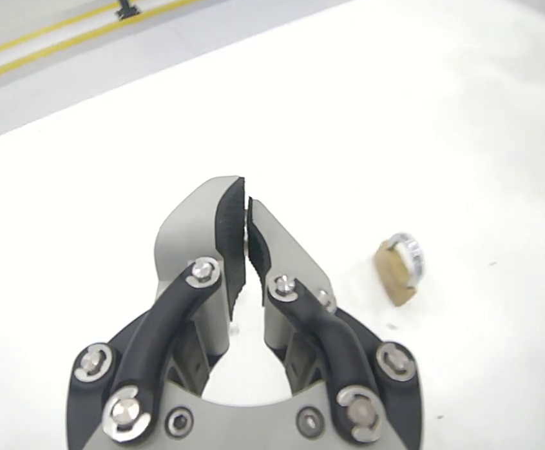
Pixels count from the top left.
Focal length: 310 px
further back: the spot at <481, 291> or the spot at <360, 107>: the spot at <360, 107>
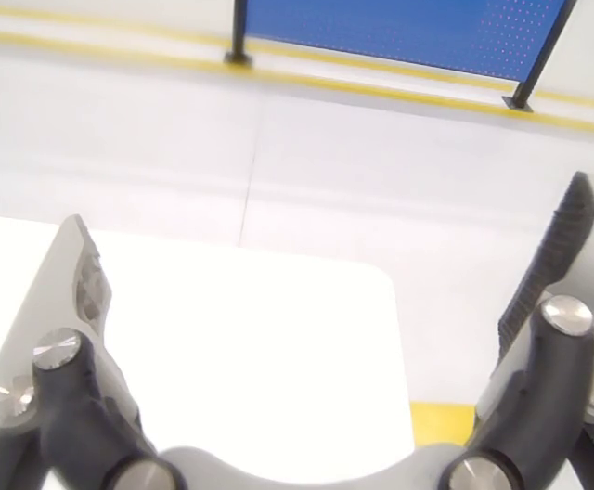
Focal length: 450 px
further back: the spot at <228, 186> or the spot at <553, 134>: the spot at <553, 134>
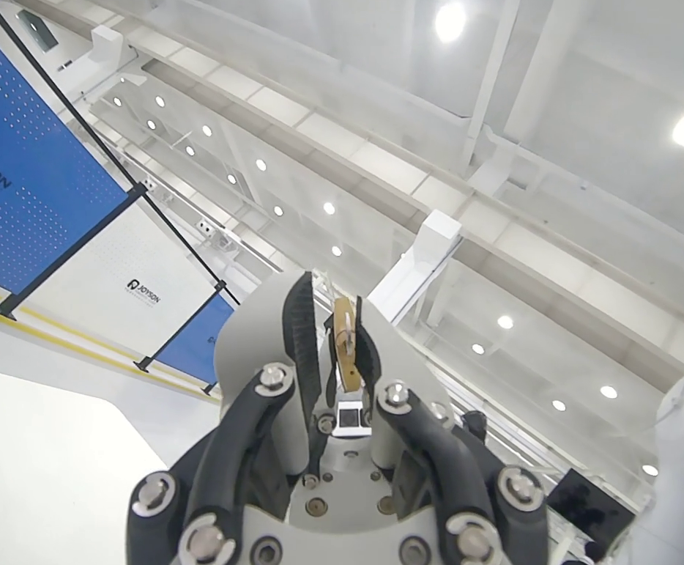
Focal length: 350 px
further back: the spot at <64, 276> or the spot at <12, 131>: the spot at <64, 276>
